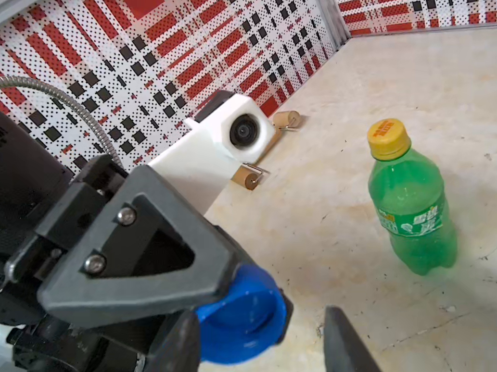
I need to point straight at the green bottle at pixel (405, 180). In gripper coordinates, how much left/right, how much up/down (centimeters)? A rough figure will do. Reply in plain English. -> To center the green bottle at pixel (405, 180) on the tool axis, the gripper moves 12 cm right and 5 cm down.
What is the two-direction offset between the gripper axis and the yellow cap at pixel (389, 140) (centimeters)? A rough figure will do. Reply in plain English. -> To line the gripper up with the yellow cap at pixel (389, 140) in its own frame, it should move 10 cm right and 2 cm down.
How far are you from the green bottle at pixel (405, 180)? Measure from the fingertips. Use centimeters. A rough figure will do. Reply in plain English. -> The distance from the fingertips to the green bottle at pixel (405, 180) is 21 cm.
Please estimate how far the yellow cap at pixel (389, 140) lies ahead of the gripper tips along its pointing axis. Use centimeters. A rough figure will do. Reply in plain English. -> The along-axis distance from the fingertips to the yellow cap at pixel (389, 140) works out to 17 cm.
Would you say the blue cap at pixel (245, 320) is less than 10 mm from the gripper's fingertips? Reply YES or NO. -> NO
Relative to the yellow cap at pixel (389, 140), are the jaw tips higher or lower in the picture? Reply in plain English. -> In the picture, the jaw tips appear lower than the yellow cap at pixel (389, 140).
